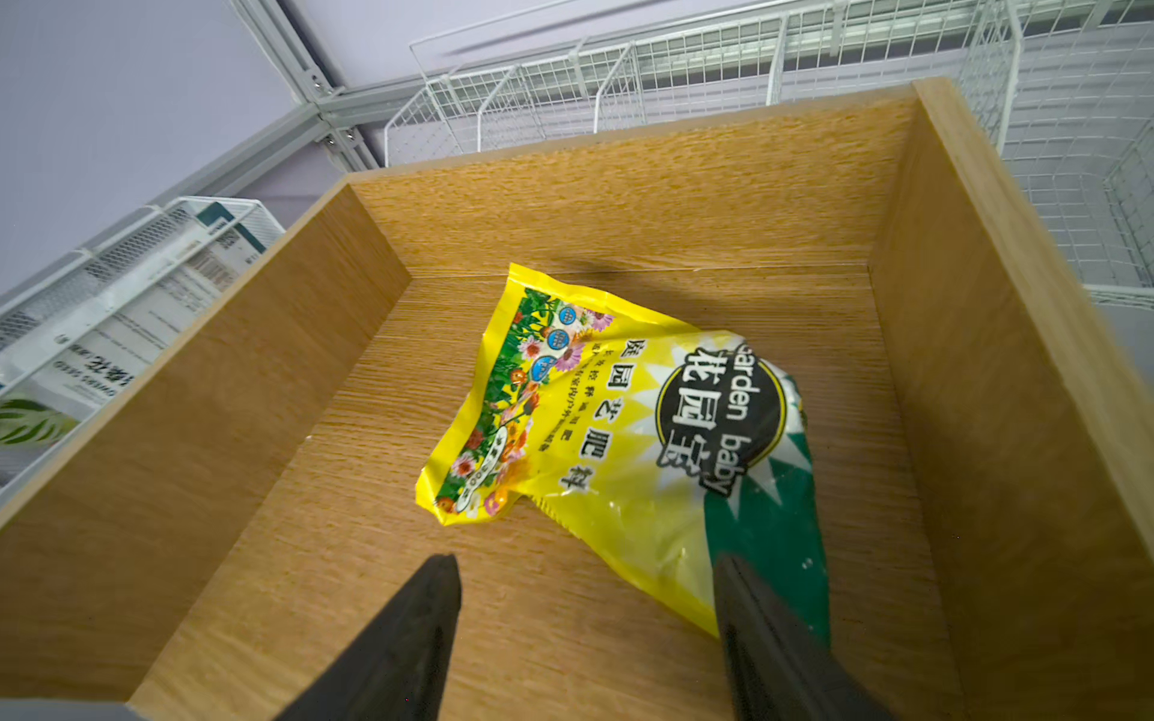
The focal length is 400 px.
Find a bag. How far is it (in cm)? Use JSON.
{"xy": [627, 416], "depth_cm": 13.8}
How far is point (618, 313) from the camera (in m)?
0.184
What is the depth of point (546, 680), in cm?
14.0
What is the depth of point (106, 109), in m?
0.383
